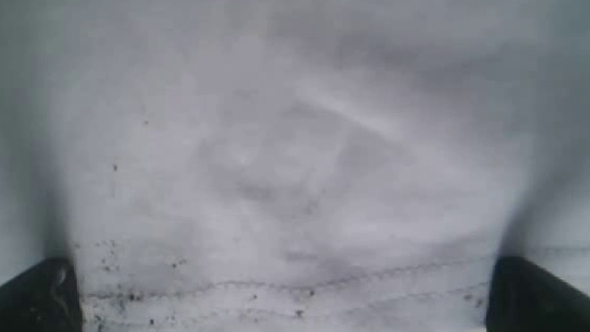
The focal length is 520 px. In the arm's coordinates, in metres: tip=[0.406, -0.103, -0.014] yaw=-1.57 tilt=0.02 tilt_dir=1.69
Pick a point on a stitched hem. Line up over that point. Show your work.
Stitched hem: pixel (284, 299)
Going straight down, the gripper lands at: (288, 281)
Error right in the picture ~ 0.000 m
Error up in the picture ~ -0.005 m
Picture right, in the arm's axes = (cos(yaw), sin(yaw)) = (cos(-1.57), sin(-1.57)) = (0.001, -1.000)
Picture up, in the arm's axes = (-sin(yaw), cos(yaw)) = (1.000, 0.001)
Move = error right * picture right + error up * picture up = 0.000 * (0.001, -1.000) + (-0.005) * (1.000, 0.001) = (-0.005, 0.000) m
Target = tip + move = (0.406, -0.103) + (-0.005, 0.000) = (0.401, -0.103) m
Length of the move = sqrt((-0.005)**2 + 0.000**2) = 0.005 m
Lined up already (within 0.02 m)? 0.005 < 0.02, so yes
